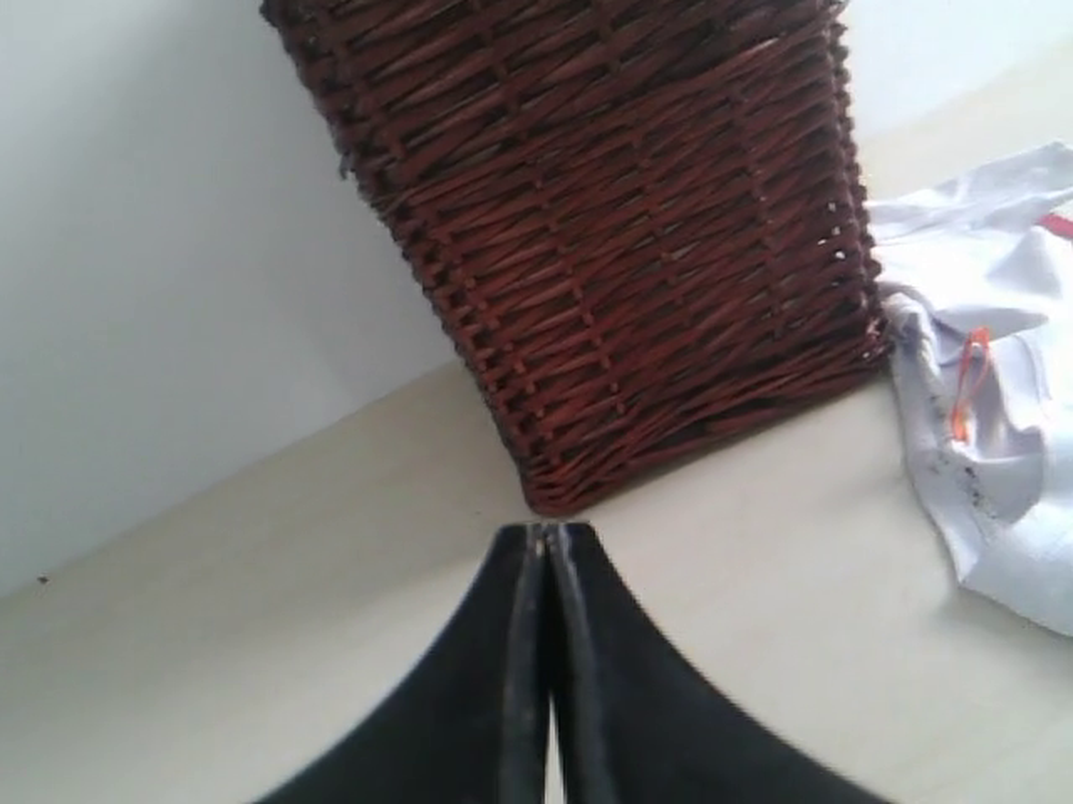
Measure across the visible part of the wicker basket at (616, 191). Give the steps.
Physical size ≈ 22.1 cm
Opposite edges: (409, 260), (844, 67)
Size in the image = sqrt((844 - 409)^2 + (260 - 67)^2) = 476 px
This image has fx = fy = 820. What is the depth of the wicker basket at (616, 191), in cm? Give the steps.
Distance from the camera = focal length * physical size / size in the image = 820 * 22.1 / 476 = 38.1 cm
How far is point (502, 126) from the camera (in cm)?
35.5
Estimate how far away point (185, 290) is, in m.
0.619
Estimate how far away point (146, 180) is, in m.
0.582
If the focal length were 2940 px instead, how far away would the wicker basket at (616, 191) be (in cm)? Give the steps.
Distance from the camera = focal length * physical size / size in the image = 2940 * 22.1 / 476 = 136.5 cm
